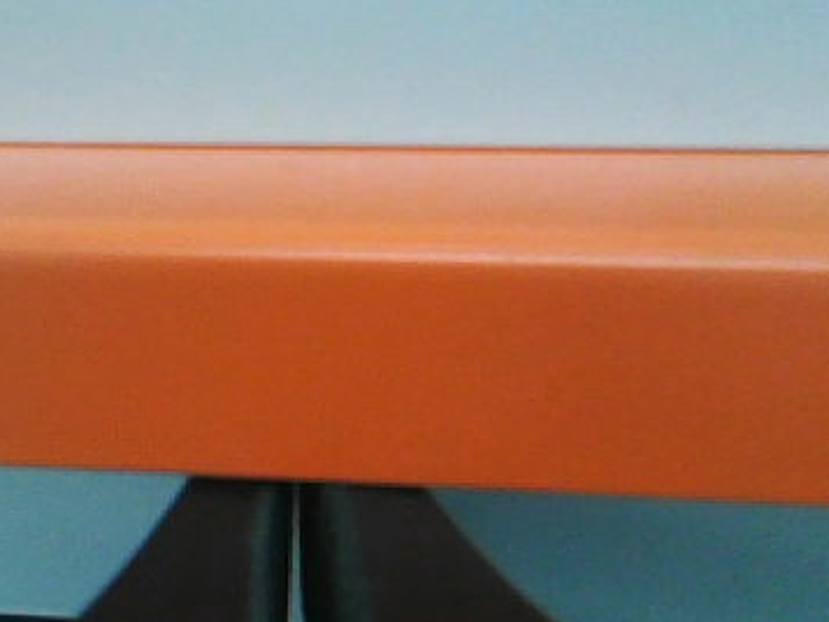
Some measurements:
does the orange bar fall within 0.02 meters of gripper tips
nope

